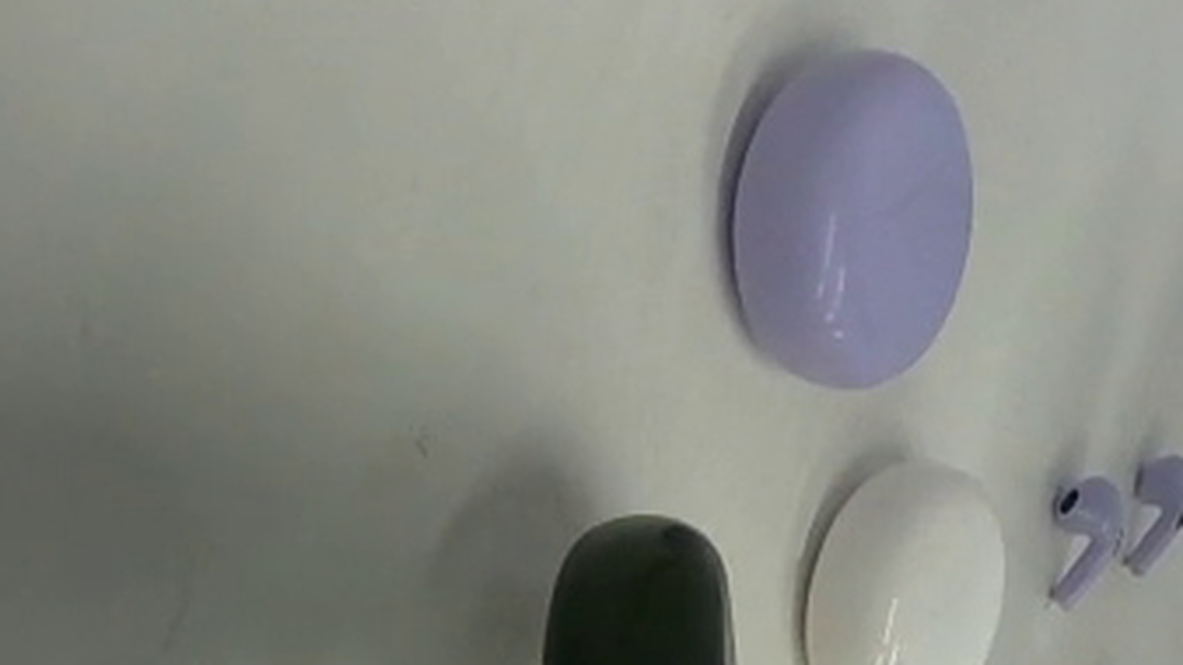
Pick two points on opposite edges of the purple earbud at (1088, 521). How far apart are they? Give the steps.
True size ~ 2.8 cm
Edge pixels: (1085, 594), (1090, 478)
Size in the image = sqrt((1090 - 1085)**2 + (594 - 478)**2) = 116 px
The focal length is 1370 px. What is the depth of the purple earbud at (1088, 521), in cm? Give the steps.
Depth = focal length * true size / size in the image = 1370 * 2.8 / 116 = 33.1 cm
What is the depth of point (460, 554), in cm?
16.6
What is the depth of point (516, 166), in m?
0.161
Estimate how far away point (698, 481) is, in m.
0.203
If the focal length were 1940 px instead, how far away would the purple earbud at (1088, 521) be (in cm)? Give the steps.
Depth = focal length * true size / size in the image = 1940 * 2.8 / 116 = 46.8 cm
